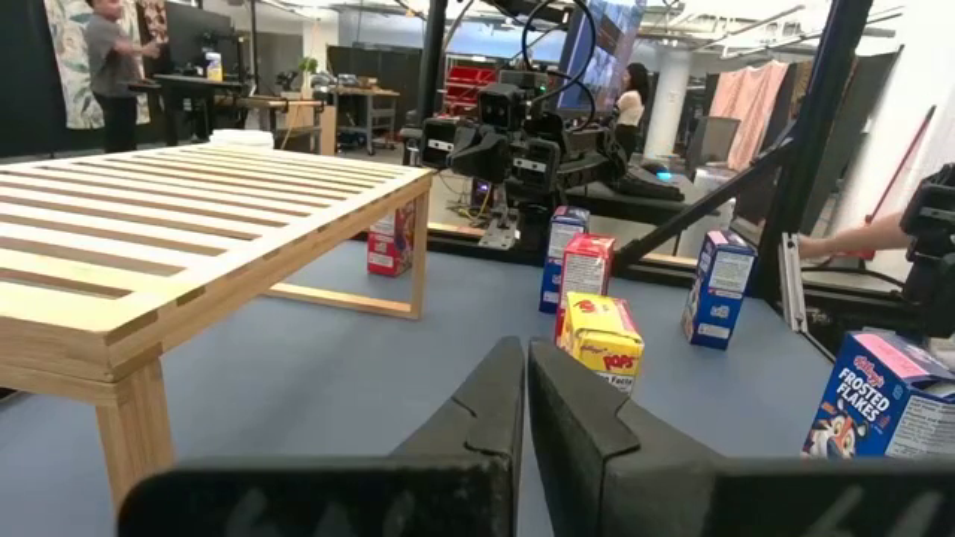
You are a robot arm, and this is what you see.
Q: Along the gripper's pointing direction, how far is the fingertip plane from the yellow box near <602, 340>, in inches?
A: 5.9
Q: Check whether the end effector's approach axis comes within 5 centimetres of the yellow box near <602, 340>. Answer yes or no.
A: no
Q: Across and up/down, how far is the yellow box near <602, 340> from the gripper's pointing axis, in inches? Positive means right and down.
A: [2.3, 3.0]
